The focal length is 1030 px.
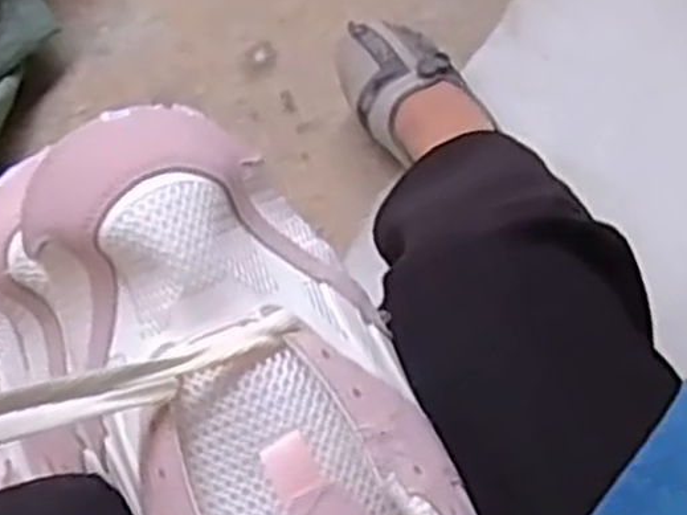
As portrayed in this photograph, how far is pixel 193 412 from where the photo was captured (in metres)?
0.346

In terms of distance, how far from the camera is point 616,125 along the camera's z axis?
35.42 inches

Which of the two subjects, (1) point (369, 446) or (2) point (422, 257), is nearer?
(1) point (369, 446)

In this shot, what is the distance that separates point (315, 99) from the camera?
0.920 m

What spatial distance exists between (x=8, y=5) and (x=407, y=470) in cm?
69.4

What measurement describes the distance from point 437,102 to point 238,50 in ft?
0.765

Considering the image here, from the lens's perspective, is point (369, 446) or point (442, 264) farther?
point (442, 264)

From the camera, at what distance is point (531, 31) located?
0.922 meters

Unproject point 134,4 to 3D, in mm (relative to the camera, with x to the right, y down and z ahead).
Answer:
(-193, -233, 975)

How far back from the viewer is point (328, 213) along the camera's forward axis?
86.4 cm

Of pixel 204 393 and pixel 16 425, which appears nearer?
pixel 16 425

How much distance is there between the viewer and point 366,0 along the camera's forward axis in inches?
37.24

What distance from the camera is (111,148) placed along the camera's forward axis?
1.169ft

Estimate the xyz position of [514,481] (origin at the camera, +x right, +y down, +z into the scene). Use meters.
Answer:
(0.062, 0.082, 0.372)

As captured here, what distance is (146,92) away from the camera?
36.19 inches

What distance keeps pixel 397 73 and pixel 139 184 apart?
494 mm

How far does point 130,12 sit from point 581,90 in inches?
16.46

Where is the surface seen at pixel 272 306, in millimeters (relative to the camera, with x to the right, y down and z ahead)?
(-25, 17, 361)

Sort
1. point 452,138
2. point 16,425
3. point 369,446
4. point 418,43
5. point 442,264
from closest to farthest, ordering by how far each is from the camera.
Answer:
point 16,425
point 369,446
point 442,264
point 452,138
point 418,43

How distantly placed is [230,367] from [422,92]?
1.628 ft

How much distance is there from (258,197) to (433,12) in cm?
57.3

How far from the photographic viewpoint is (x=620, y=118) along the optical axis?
0.900 meters

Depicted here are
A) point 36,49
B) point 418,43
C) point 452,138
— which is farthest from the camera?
point 36,49
